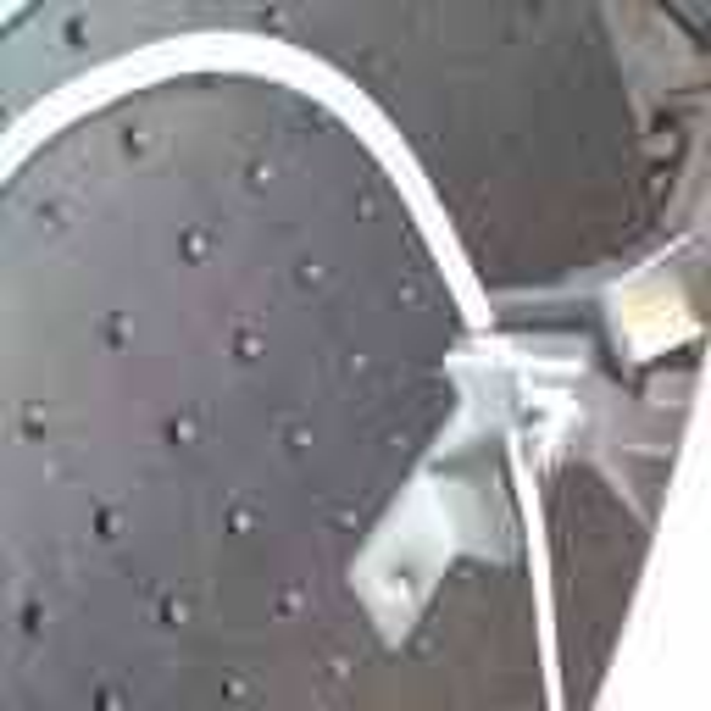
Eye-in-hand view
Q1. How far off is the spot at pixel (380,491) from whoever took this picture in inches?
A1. 7.0 inches

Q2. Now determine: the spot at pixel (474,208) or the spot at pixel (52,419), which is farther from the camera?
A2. the spot at pixel (474,208)

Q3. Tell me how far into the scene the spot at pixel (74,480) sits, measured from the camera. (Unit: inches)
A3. 4.9 inches

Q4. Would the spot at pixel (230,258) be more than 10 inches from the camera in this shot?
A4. no

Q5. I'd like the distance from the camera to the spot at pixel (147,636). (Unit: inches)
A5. 5.2 inches

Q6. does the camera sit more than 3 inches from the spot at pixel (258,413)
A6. yes

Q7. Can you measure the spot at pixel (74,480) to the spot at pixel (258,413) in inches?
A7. 2.0 inches

